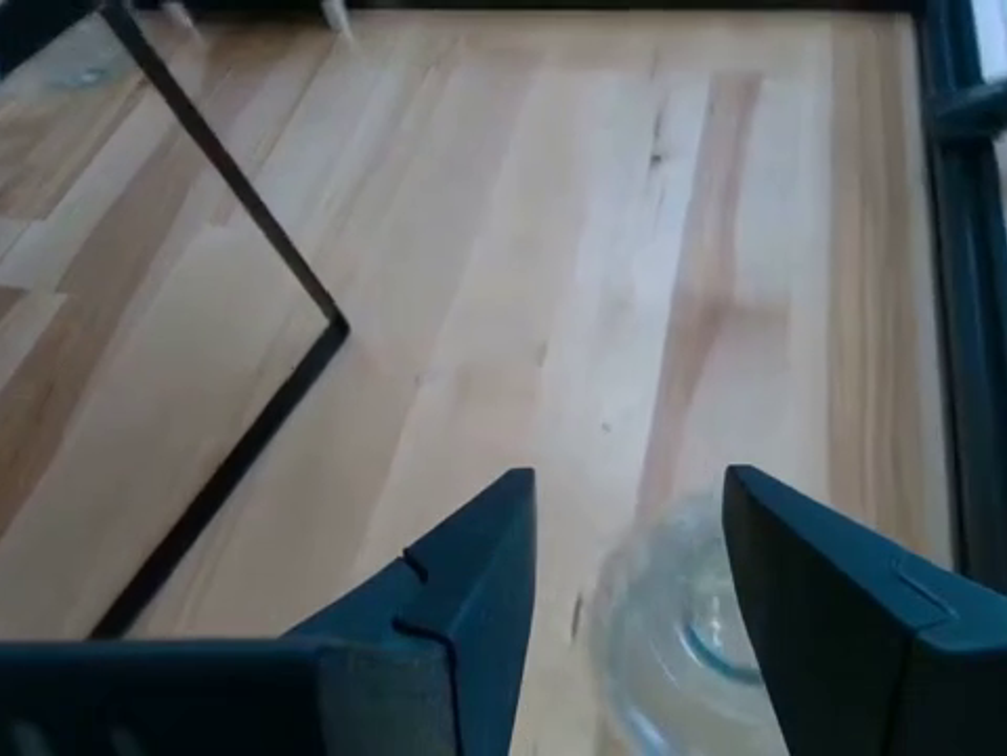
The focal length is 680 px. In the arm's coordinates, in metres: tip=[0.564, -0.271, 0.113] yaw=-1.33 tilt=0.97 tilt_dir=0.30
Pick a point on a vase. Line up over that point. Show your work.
Vase: pixel (678, 618)
Spot straight below the gripper: (646, 650)
Offset right in the image ~ 0.010 m
Offset up in the image ~ 0.008 m
Image right, in the arm's axes = (cos(yaw), sin(yaw)) = (cos(-1.33), sin(-1.33)) = (0.238, -0.971)
Image up, in the arm's axes = (-sin(yaw), cos(yaw)) = (0.971, 0.238)
Move = offset right * image right + offset up * image up = 0.010 * (0.238, -0.971) + 0.008 * (0.971, 0.238) = (0.010, -0.008) m
Goal = tip + move = (0.564, -0.271) + (0.010, -0.008) = (0.574, -0.279) m
Length of the move = sqrt(0.010**2 + (-0.008)**2) = 0.013 m
Already lined up (within 0.02 m)? 0.013 < 0.02, so yes
